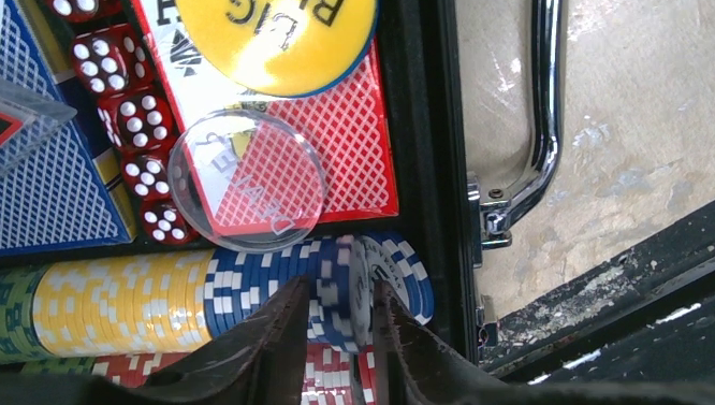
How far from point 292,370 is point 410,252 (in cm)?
5.7

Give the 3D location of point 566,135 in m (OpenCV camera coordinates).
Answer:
(0.075, -0.024, 0.163)

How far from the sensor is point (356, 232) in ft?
0.521

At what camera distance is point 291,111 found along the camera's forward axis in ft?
0.455

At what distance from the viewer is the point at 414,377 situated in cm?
7.3

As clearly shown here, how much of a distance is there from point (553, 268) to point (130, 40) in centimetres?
17.6

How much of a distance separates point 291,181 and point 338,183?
0.049ft

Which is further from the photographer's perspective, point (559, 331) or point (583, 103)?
point (559, 331)

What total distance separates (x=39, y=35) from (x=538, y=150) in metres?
0.160

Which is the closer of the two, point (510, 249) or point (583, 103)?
point (583, 103)

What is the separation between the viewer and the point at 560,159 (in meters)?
0.159

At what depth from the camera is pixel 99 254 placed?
0.570 ft

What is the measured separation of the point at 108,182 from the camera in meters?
0.158

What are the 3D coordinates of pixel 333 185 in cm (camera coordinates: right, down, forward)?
(-0.8, -0.5, 14.9)

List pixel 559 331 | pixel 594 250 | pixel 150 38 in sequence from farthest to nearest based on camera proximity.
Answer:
pixel 559 331 → pixel 594 250 → pixel 150 38

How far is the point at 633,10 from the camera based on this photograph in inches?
5.60

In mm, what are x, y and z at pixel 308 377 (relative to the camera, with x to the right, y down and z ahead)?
(-18, 66, 173)

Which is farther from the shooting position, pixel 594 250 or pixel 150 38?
pixel 594 250

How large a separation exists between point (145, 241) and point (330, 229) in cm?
6.9

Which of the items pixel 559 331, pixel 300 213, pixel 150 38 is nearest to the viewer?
pixel 150 38

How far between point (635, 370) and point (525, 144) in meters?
0.129

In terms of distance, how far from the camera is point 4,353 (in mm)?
175

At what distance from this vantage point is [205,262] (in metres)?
0.162
